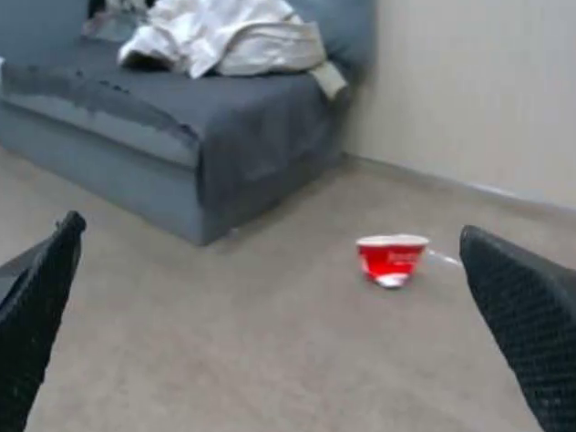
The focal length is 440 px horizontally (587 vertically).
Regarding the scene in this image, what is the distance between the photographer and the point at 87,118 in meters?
1.300

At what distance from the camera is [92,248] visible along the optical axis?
116.3 centimetres

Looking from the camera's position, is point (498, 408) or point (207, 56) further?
point (207, 56)

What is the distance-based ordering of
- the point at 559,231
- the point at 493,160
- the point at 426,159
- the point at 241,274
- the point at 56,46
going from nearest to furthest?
the point at 241,274
the point at 559,231
the point at 493,160
the point at 426,159
the point at 56,46

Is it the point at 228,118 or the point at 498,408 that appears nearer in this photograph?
the point at 498,408

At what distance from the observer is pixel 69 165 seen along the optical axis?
1.485m

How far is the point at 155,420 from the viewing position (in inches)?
28.49

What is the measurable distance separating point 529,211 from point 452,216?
0.742ft

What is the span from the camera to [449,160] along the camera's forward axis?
1529mm

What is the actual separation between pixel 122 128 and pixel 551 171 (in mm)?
1233

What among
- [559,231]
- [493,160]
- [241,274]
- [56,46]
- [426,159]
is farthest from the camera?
[56,46]

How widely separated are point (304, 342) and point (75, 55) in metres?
1.237

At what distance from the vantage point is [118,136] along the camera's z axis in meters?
1.234

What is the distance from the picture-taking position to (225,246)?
46.70 inches

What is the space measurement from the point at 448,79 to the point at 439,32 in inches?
4.43

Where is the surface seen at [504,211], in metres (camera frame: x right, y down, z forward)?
(0.629, -0.006, 1.378)

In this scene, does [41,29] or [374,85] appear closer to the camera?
[374,85]

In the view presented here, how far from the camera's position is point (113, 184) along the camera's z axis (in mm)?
1349

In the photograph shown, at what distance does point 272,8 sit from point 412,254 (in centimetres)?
66.1

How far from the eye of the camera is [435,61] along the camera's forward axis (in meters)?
1.478

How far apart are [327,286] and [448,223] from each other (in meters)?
0.457

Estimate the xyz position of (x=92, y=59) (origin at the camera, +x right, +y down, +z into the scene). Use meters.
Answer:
(-0.680, -0.408, 1.508)

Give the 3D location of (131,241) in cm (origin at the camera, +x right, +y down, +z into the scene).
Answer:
(-43.6, 5.3, 120.4)
